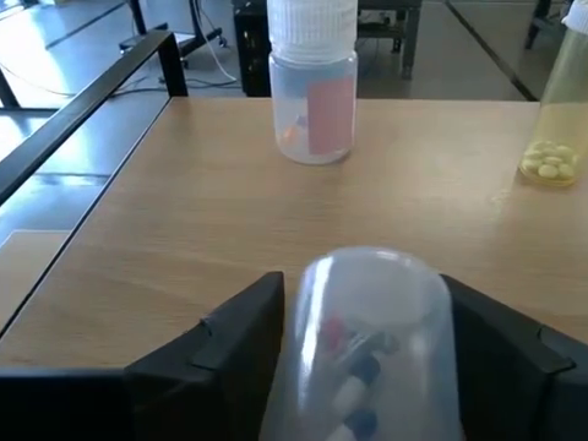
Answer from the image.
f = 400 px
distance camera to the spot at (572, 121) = 5.3 inches
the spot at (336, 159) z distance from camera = 6.6 inches
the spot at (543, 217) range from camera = 5.4 inches
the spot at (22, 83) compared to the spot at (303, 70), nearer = The spot at (303, 70)
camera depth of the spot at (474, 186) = 6.0 inches
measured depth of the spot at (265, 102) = 8.4 inches
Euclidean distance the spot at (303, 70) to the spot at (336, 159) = 1.6 inches
